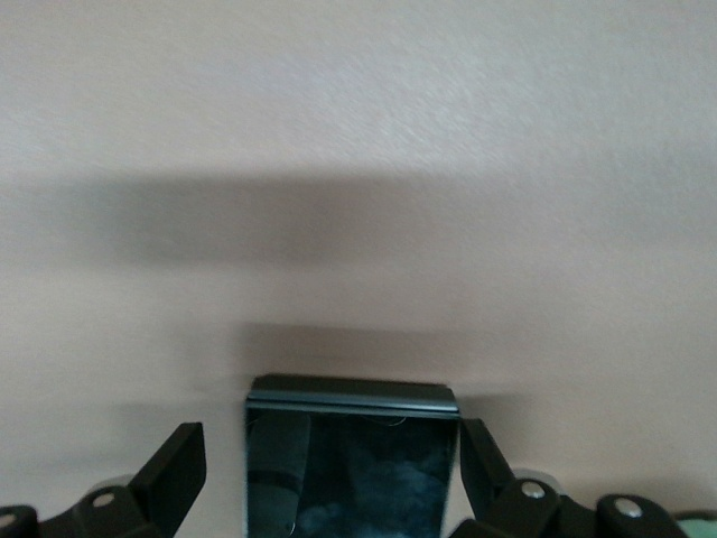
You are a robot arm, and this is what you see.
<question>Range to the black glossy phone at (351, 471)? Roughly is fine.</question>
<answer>0.15 m.</answer>
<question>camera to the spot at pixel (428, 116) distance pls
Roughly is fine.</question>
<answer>0.13 m.</answer>
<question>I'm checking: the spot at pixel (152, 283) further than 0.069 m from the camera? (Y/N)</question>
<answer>Y.</answer>
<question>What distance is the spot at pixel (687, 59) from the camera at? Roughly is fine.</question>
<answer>0.13 m.</answer>
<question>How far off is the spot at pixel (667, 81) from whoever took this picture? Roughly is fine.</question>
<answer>0.13 m.</answer>
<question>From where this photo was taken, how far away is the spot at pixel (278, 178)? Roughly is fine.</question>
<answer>0.13 m.</answer>
